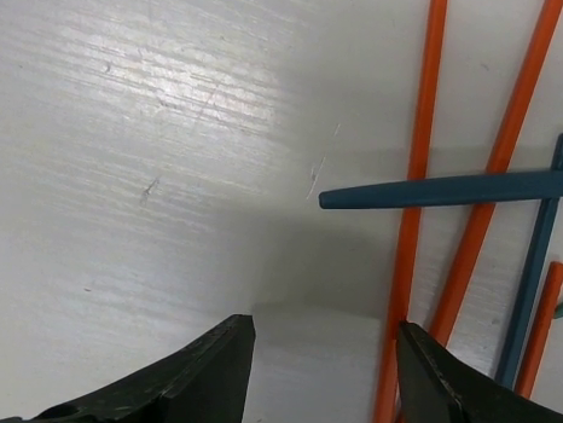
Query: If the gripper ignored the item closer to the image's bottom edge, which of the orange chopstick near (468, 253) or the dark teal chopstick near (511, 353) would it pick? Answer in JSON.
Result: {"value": "the orange chopstick"}
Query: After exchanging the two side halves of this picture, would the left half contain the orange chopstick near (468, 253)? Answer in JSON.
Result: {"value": "yes"}
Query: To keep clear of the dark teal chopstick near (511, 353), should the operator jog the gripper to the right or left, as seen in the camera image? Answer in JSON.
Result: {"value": "left"}
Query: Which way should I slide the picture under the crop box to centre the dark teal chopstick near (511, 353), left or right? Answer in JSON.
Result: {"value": "left"}
